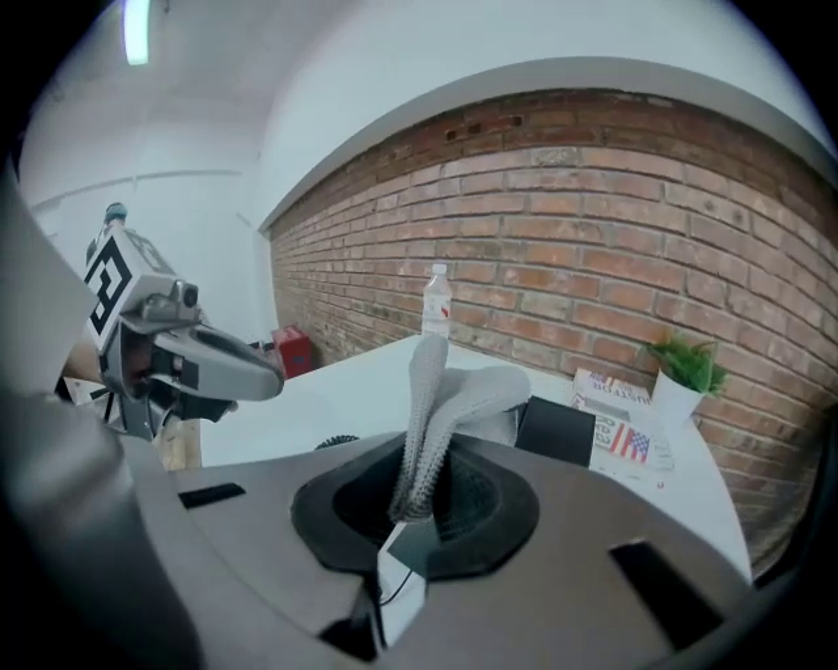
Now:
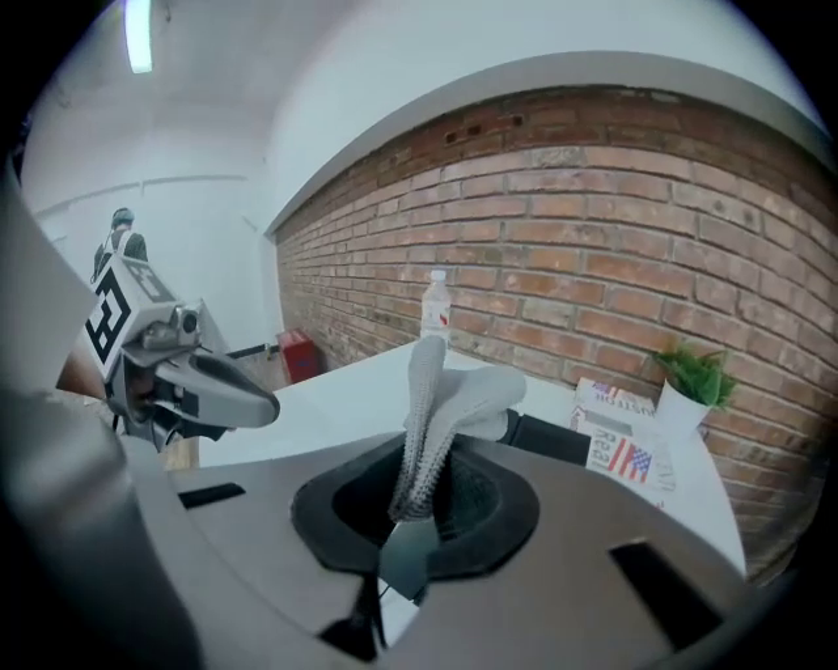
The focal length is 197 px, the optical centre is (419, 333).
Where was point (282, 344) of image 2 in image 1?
[277, 341]
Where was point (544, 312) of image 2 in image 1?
[542, 305]
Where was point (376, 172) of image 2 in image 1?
[375, 167]
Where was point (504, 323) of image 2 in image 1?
[503, 316]
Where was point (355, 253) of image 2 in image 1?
[353, 248]
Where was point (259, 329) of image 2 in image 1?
[253, 326]
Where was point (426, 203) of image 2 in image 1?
[425, 199]
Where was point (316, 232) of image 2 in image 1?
[312, 227]
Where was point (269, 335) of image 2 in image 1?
[263, 332]
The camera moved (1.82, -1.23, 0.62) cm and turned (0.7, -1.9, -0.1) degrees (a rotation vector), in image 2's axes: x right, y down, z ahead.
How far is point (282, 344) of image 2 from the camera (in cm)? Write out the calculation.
Same point in image 1: (277, 341)
Lens distortion: too large to triangulate
Depth ≈ 116.6 cm
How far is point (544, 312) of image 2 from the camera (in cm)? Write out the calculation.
Same point in image 1: (542, 305)
Lens distortion: too large to triangulate
Depth ≈ 40.2 cm
